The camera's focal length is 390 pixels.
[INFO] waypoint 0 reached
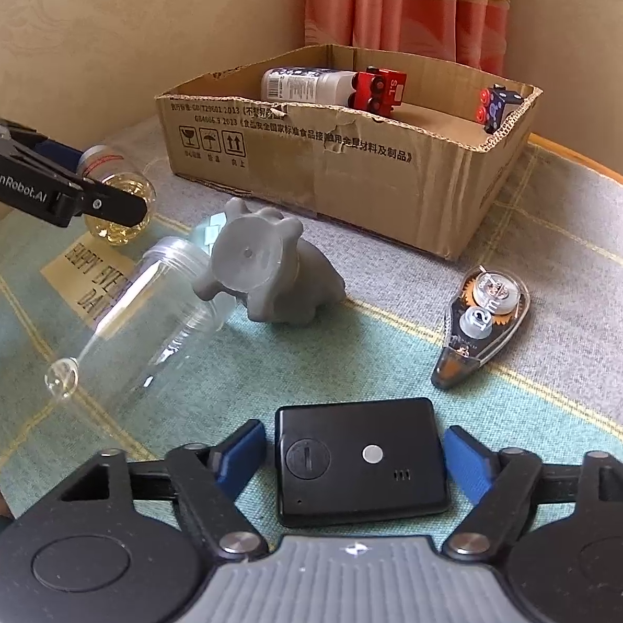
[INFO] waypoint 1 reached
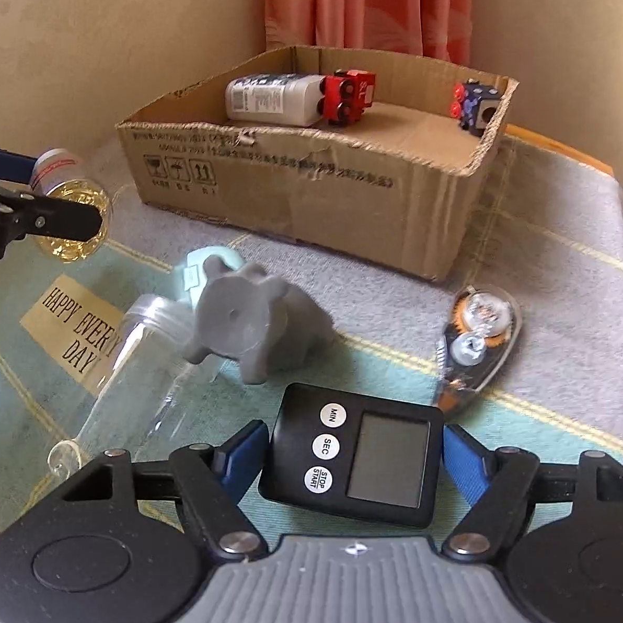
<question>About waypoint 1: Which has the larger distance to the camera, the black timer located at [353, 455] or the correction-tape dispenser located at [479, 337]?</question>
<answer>The correction-tape dispenser is the more distant one.</answer>
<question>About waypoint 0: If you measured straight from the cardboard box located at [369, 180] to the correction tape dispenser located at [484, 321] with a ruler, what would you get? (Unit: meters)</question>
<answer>~0.098 metres</answer>
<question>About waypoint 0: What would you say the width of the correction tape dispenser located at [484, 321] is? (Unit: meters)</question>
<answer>I'd put it at 0.033 metres.</answer>
